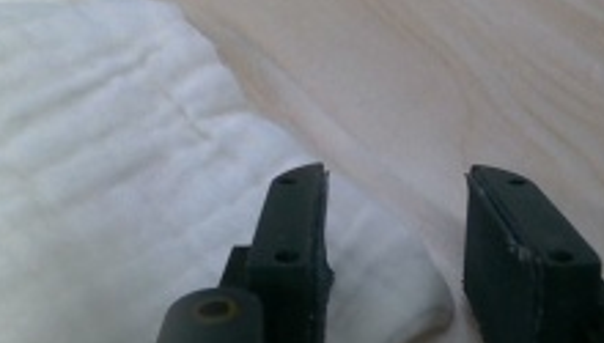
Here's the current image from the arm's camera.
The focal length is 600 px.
Which of point (135,89) and point (528,308) is at the front, depth-wise?
=> point (528,308)
how far between point (528,308) and point (37,242)
(Unit: centimetres) Leave out the unit.
=> 8.1
What is the distance between the camera and point (509,56) in centimetres? Leave out the unit.
=> 13.1
I wonder if point (177,141) is further away from the camera than point (588,275). Yes or no?
=> Yes
Please report the distance between the lens and point (37,242). (Unit: centimetres) Leave out the unit.
=> 10.5
At what distance from the camera does point (597,163) appear in centimetres? Leave out the unit.
=> 11.5
What distance separates point (177,141) from point (597,163) in centimetres? Leave out the unit.
=> 8.3
